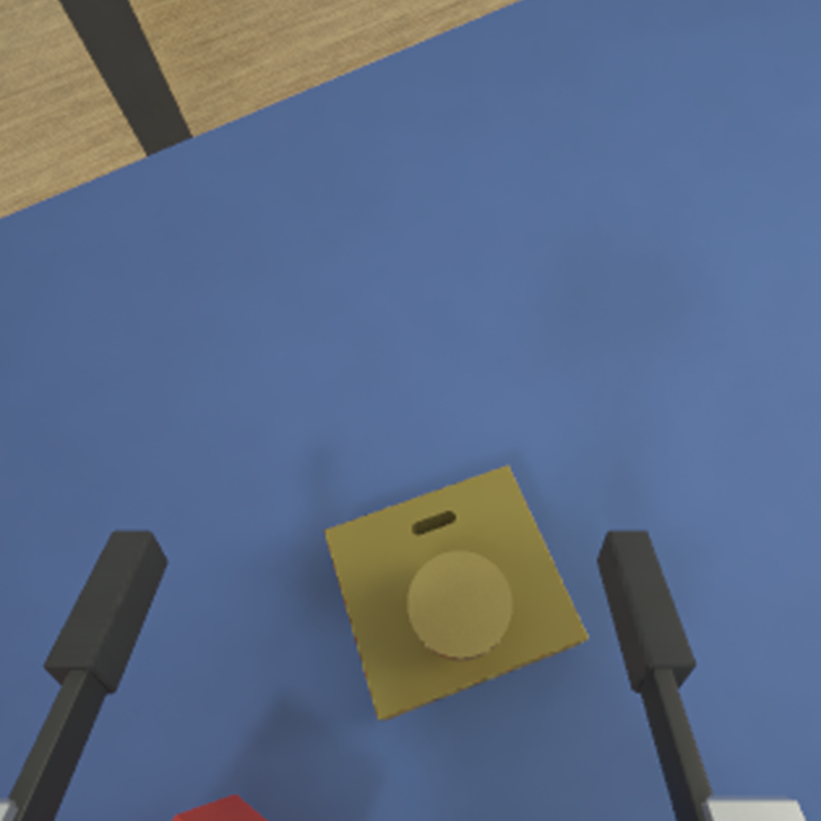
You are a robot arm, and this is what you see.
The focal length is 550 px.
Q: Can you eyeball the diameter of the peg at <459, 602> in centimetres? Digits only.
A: 3
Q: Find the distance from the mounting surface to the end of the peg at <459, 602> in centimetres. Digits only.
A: 1
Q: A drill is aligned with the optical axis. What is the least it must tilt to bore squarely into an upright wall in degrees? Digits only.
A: 60
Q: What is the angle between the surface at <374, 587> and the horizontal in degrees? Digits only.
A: 0
